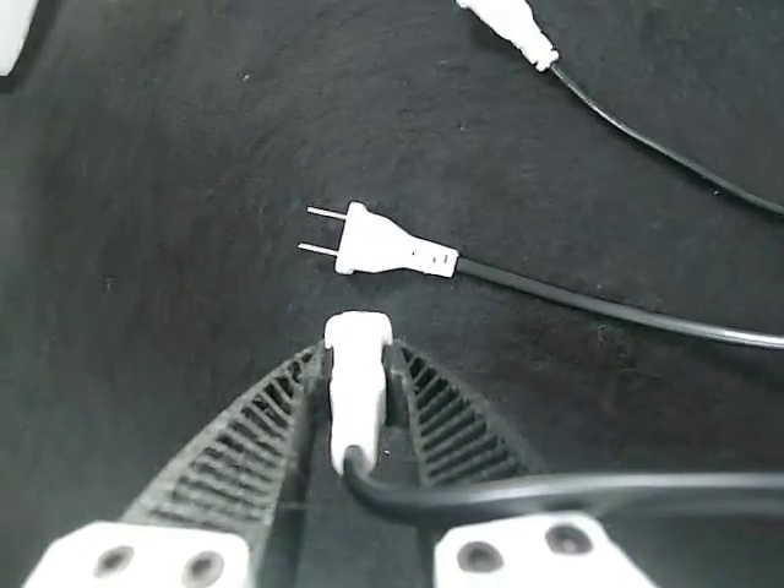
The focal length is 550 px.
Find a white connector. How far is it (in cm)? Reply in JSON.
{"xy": [355, 398], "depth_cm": 11.6}
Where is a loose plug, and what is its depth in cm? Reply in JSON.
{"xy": [390, 254], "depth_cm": 18.3}
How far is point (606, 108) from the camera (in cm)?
19.0
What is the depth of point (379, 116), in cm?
20.3
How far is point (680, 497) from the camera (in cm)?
8.1
